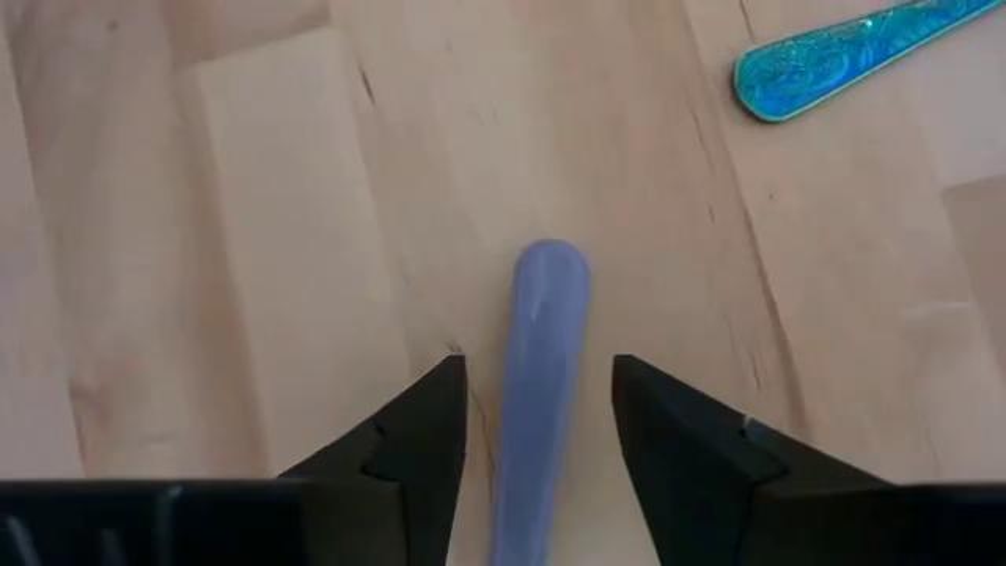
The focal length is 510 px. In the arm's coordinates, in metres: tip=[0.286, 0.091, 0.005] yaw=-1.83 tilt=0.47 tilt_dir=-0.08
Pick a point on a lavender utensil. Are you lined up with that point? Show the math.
Lavender utensil: pixel (547, 340)
Where the gripper would land: (548, 368)
Error right in the image ~ -0.001 m
Error up in the image ~ 0.007 m
Image right, in the arm's axes = (cos(yaw), sin(yaw)) = (cos(-1.83), sin(-1.83)) = (-0.256, -0.967)
Image up, in the arm's axes = (-sin(yaw), cos(yaw)) = (0.967, -0.256)
Move = error right * image right + error up * image up = -0.001 * (-0.256, -0.967) + 0.007 * (0.967, -0.256) = (0.007, -0.001) m
Goal = tip + move = (0.286, 0.091) + (0.007, -0.001) = (0.293, 0.090) m
Distance to move = sqrt(0.007**2 + (-0.001)**2) = 0.007 m
Lined up (within 0.02 m)? 0.007 < 0.02, so yes
